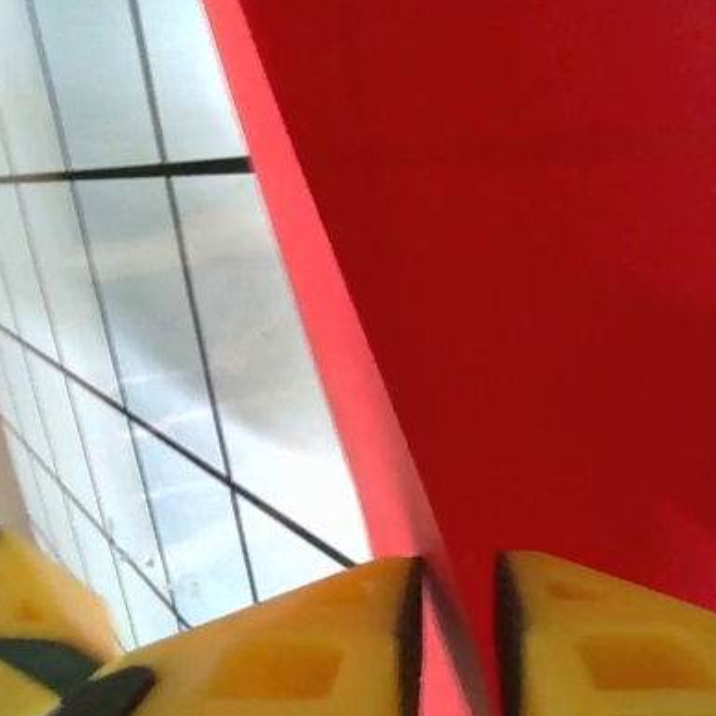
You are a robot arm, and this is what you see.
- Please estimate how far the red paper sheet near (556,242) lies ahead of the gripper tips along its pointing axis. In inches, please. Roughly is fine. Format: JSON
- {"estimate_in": 1}
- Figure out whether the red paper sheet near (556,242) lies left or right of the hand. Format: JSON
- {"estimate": "right"}
